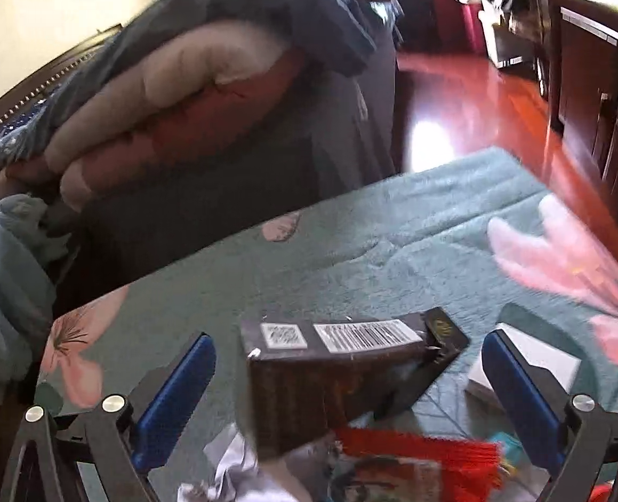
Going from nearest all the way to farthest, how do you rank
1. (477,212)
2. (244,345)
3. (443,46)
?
(244,345) < (477,212) < (443,46)

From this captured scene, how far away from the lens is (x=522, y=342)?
130 millimetres

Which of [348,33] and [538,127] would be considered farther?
[538,127]

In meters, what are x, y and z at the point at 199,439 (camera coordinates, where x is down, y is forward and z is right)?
(0.116, 0.171, -0.071)

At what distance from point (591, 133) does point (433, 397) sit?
1.053 meters

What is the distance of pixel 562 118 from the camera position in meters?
0.881

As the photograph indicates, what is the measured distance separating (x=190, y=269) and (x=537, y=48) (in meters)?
1.790

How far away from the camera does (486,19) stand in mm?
1326

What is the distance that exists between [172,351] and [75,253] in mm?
564

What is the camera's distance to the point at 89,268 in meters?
0.627

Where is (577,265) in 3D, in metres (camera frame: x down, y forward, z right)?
(0.011, 0.159, 0.172)

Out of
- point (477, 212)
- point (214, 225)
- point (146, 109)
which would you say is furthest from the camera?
point (214, 225)

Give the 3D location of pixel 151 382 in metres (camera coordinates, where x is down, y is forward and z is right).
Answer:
(0.036, 0.078, -0.045)

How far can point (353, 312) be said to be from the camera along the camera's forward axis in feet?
0.650

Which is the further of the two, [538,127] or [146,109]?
[538,127]

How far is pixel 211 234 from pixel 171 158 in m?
0.133

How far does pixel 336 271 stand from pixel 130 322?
192 mm

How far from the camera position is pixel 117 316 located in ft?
0.896

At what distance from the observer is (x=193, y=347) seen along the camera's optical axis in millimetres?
97

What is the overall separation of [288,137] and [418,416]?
341mm

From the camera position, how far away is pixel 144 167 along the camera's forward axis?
0.443 meters

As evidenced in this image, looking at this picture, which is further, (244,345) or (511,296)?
(511,296)

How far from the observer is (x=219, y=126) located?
1.222ft
